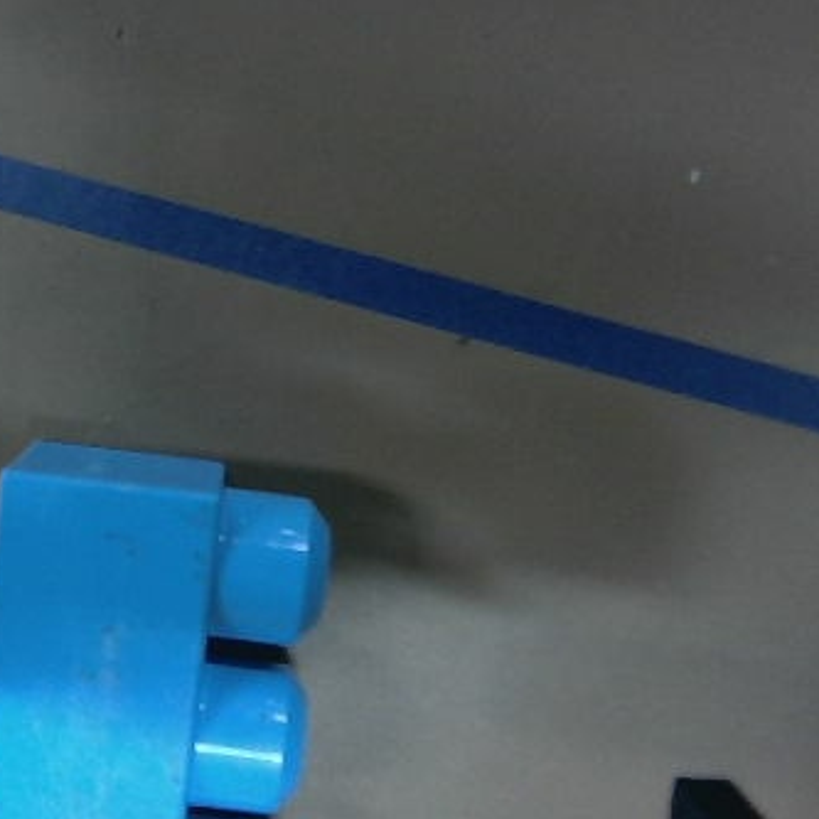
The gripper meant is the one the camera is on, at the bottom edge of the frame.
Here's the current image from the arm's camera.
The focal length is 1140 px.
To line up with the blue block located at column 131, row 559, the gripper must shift left.
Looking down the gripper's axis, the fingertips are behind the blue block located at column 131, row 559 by 1.4 inches.
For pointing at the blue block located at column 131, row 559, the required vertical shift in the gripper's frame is up.
